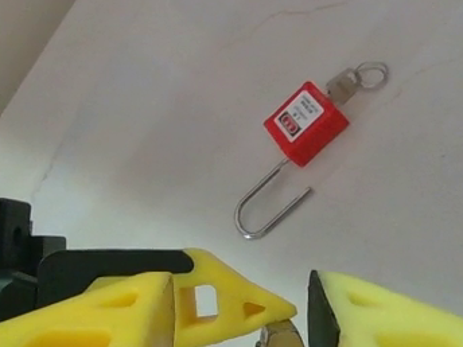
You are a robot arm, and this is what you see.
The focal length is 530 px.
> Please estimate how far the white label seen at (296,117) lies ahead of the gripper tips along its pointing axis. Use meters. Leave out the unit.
0.245
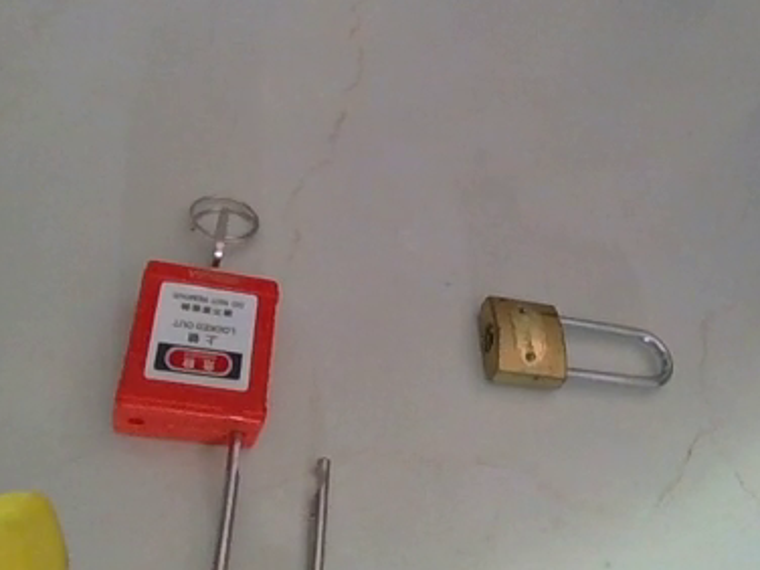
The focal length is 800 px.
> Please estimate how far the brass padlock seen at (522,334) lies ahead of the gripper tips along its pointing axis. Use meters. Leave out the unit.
0.156
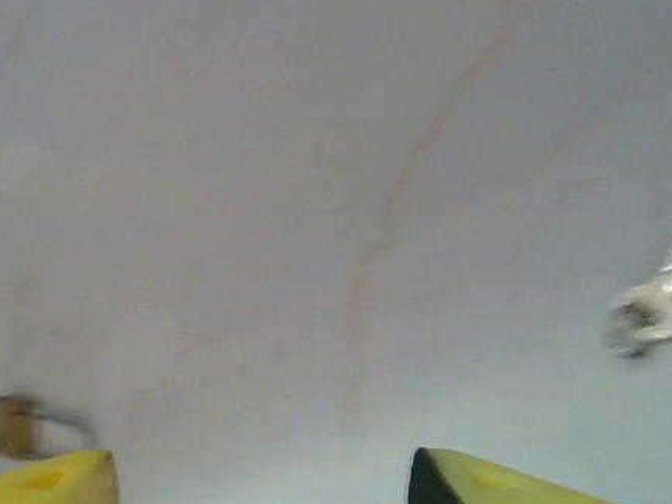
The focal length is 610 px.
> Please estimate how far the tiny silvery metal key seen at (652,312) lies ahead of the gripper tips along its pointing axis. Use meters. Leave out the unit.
0.069
